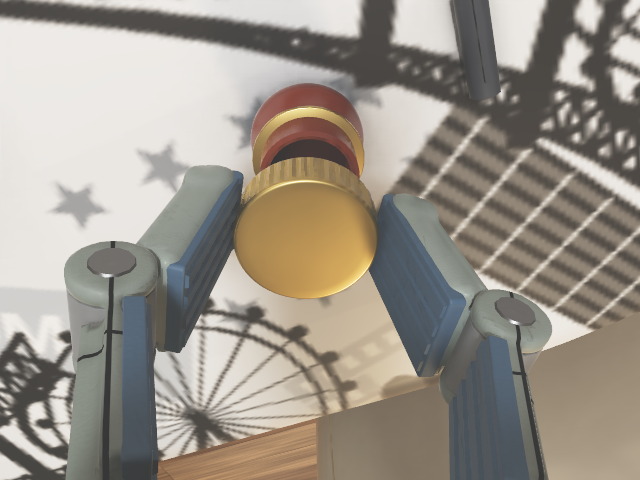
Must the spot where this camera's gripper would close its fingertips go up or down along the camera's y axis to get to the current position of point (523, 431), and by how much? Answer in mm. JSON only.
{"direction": "down", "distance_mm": 28}

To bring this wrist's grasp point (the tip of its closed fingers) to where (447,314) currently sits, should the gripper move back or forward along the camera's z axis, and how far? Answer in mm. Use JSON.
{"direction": "back", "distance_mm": 26}

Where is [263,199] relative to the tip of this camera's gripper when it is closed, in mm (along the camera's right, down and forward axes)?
(-10, -10, -6)

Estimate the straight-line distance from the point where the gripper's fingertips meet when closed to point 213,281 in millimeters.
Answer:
25

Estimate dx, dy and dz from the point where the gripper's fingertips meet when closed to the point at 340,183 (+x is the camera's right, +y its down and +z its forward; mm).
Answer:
(8, -13, -7)

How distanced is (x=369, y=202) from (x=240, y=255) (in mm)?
35

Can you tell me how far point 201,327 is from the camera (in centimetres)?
23.7

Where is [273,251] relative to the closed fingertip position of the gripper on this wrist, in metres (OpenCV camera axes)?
(-0.009, 0.003, 0.002)

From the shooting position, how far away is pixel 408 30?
0.169 m

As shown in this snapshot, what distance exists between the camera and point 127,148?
187 millimetres

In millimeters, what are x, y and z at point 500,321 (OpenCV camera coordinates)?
(33, 15, 95)

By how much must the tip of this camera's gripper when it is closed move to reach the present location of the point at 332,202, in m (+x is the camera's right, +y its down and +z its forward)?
(0.006, -0.009, -0.005)

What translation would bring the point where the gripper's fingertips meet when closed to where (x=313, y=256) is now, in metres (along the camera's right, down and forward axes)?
(0.001, 0.004, 0.003)

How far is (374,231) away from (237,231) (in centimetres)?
3.3

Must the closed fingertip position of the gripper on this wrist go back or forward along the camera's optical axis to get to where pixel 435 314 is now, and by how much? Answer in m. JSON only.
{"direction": "back", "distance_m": 0.023}

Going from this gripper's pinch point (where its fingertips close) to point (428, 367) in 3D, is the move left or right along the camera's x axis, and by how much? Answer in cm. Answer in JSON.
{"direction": "right", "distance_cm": 2.6}

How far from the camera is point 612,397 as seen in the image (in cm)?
69.9

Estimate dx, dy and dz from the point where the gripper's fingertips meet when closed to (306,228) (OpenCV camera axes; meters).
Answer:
(0.000, -0.003, -0.001)

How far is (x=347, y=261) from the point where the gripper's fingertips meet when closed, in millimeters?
12

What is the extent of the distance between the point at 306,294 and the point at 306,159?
0.117ft
